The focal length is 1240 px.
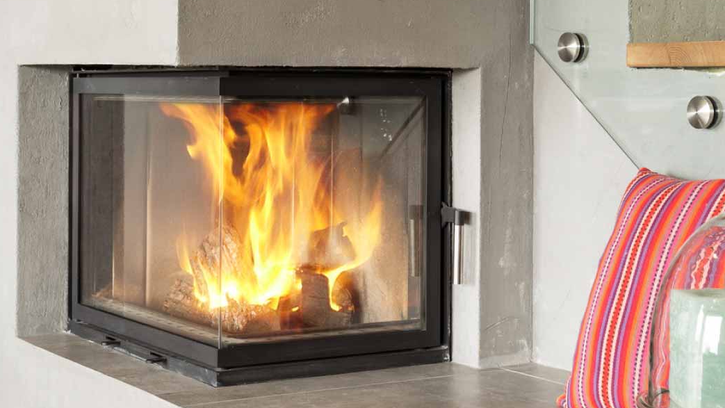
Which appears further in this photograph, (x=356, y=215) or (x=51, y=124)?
(x=51, y=124)

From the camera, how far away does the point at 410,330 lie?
313 cm

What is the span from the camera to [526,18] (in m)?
3.16

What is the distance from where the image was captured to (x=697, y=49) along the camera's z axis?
2.51 metres

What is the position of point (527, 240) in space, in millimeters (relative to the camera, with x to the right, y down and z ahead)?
(421, 92, 3174)

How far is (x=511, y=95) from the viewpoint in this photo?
123 inches

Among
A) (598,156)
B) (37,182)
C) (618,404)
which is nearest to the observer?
(618,404)

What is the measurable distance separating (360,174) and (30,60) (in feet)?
3.41

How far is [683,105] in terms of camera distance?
8.92ft

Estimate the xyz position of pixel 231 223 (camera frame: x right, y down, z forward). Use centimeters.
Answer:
(-31, 5, 292)

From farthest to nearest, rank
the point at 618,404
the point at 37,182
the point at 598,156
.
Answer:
1. the point at 37,182
2. the point at 598,156
3. the point at 618,404

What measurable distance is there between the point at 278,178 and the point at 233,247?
0.20 meters

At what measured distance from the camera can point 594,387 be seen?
8.46 ft

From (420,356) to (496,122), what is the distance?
619mm

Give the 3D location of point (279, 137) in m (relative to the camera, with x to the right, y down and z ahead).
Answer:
(-0.20, -0.16, 2.94)

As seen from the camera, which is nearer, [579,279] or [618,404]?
[618,404]

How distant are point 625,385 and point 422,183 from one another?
0.83m

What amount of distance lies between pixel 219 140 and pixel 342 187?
0.34 meters

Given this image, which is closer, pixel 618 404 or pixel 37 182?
pixel 618 404

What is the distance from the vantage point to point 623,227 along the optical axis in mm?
2622

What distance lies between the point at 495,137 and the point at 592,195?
0.28 meters

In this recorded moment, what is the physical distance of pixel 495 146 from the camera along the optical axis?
309 cm

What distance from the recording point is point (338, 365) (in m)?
3.02
